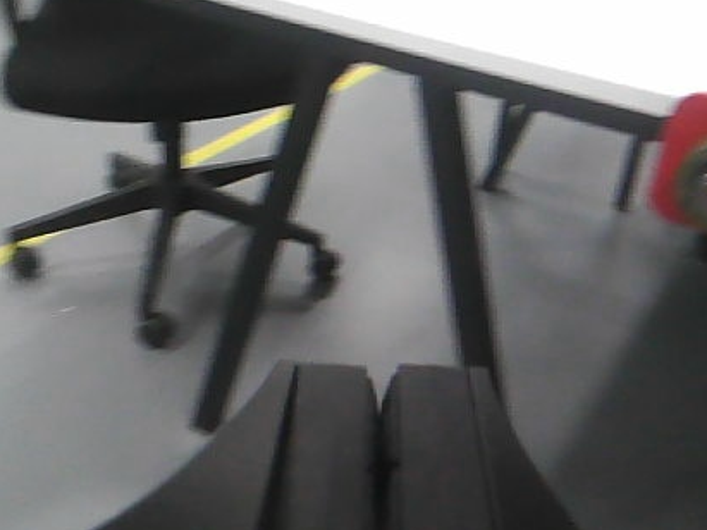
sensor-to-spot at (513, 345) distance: 162 cm
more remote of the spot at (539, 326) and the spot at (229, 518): the spot at (539, 326)
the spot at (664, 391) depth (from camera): 153 cm
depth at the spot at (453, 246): 97 cm
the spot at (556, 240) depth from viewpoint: 197 cm
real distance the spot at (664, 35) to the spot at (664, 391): 88 cm
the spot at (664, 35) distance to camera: 81 cm
